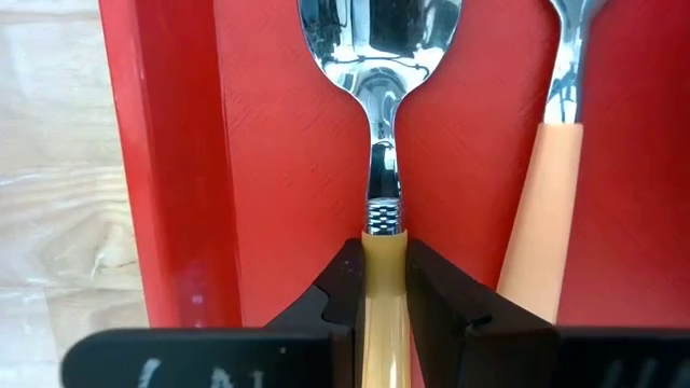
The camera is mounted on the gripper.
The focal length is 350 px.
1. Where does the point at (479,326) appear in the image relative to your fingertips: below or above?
below
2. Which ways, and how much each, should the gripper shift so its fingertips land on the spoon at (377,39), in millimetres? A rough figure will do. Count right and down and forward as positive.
-2, -64, +12
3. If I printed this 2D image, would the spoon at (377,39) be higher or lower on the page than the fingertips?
higher
